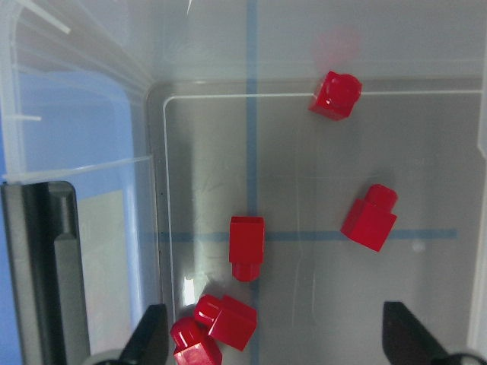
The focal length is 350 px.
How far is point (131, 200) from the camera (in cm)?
30.0
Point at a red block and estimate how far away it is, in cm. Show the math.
Pixel: (246, 244)
Endpoints: (247, 217), (247, 281)
Span in pixels = 281 - 217 = 64 px
Physical span ≈ 6.0 cm
Distance from the camera = focal length · physical span / span in pixels = 350 · 6.0 / 64 = 32.8 cm
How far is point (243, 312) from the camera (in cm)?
33.7
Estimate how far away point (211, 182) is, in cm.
34.7
